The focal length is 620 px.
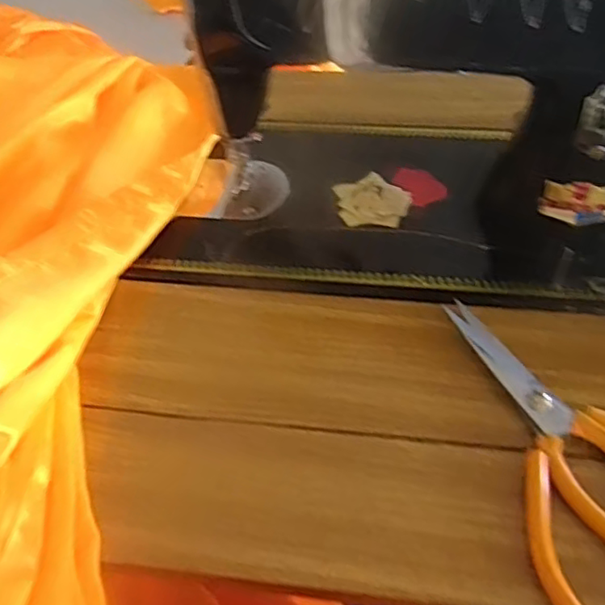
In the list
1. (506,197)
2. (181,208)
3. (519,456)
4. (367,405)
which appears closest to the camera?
(519,456)

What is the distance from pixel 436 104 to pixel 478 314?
9.11 inches

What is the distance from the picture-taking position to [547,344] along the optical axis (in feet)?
1.186

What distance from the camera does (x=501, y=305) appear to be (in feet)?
1.241

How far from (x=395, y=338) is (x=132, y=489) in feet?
0.543

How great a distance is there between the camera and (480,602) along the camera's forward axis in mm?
292

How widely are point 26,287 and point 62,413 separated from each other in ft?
0.244

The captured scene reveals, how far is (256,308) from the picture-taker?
1.317 feet

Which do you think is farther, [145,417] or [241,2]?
[145,417]

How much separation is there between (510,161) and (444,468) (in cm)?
20.0

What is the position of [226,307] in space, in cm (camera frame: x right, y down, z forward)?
(-4.8, 0.1, 40.5)

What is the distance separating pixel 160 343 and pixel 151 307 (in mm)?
31

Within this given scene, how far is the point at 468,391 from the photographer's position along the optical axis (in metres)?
0.347

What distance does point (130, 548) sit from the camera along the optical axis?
0.319 m

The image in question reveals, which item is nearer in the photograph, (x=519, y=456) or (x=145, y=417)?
(x=519, y=456)

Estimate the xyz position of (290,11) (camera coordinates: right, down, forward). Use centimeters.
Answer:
(-0.6, -15.7, 31.5)

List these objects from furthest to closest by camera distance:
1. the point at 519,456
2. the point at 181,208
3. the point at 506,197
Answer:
the point at 181,208, the point at 506,197, the point at 519,456

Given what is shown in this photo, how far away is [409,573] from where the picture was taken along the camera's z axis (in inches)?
11.82

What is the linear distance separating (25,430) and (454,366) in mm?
229

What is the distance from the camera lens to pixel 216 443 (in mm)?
349

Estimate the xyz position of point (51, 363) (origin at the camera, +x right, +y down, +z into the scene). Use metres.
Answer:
(-0.133, 0.030, 0.342)

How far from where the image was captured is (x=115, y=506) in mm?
329

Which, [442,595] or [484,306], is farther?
[484,306]
